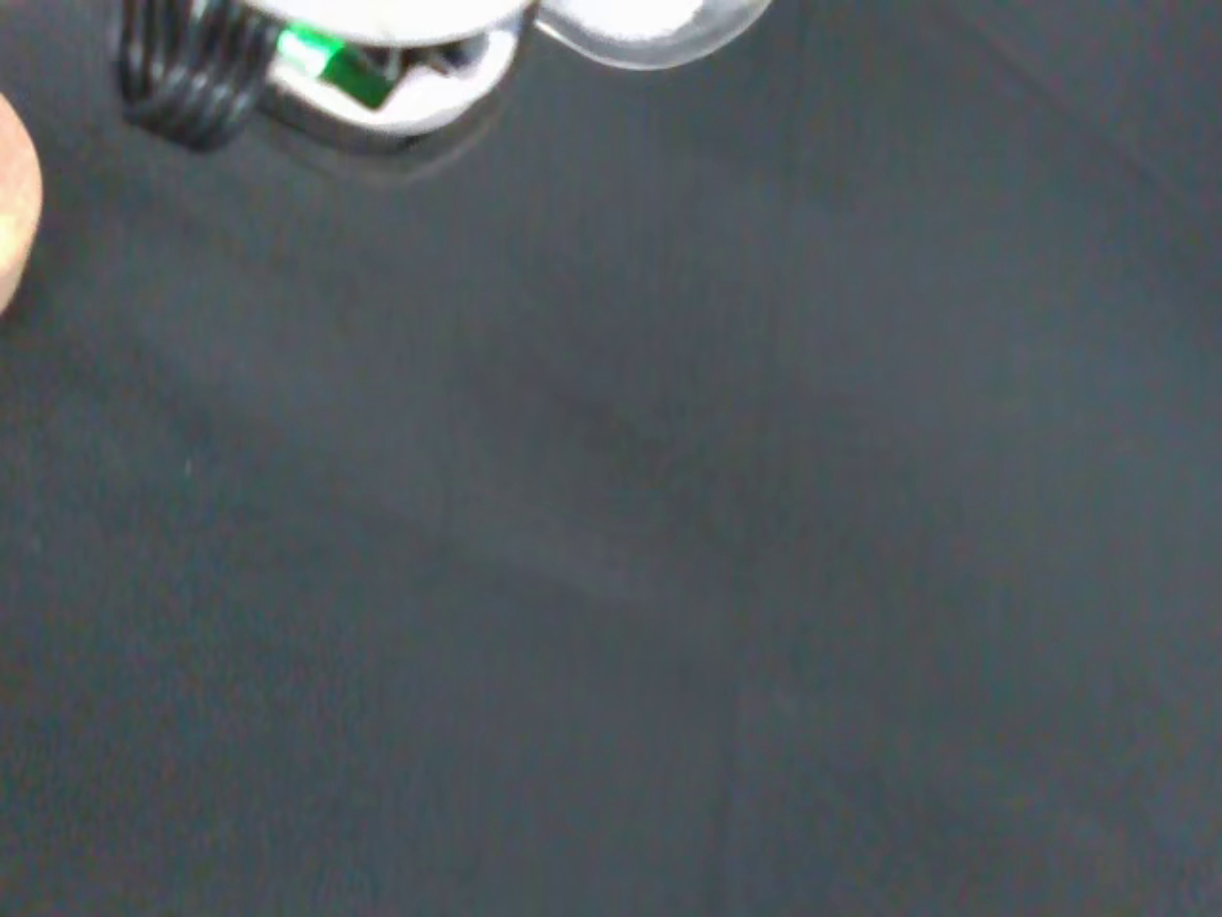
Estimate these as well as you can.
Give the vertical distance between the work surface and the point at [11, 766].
around 0.0in
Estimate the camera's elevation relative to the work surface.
around 12.1in
